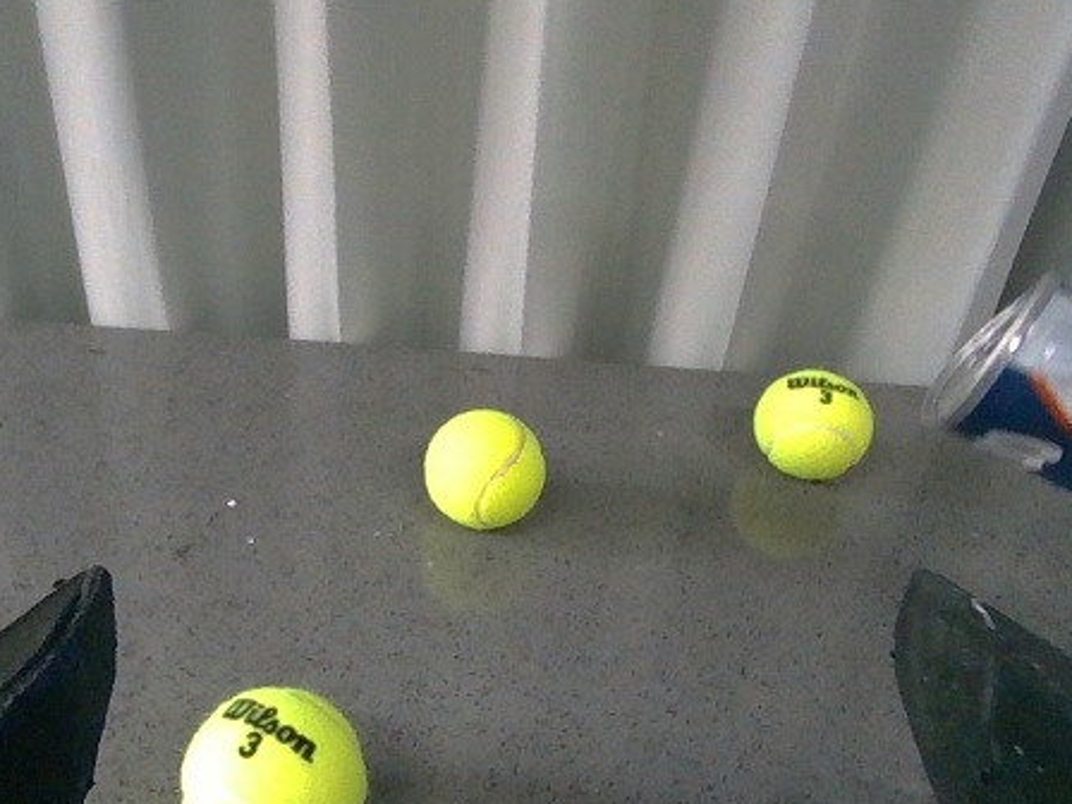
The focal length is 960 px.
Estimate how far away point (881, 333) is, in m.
0.70
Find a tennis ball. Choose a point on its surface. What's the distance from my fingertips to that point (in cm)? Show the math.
Where the fingertips would meet: pixel (494, 610), depth ≈ 10.2 cm
Tennis ball: pixel (276, 778), depth ≈ 32.9 cm
Ahead = object depth - fingertip depth = 32.9 - 10.2 = 22.7 cm
Right of the fingertips ≈ -5.5 cm
Down from the fingertips ≈ 10.6 cm
Straight-line distance = sqrt(ahead^2 + right^2 + down^2) = sqrt(22.7^2 + (-5.5)^2 + 10.6^2) = 25.6 cm
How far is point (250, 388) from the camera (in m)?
0.66
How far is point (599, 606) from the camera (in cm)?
49.2
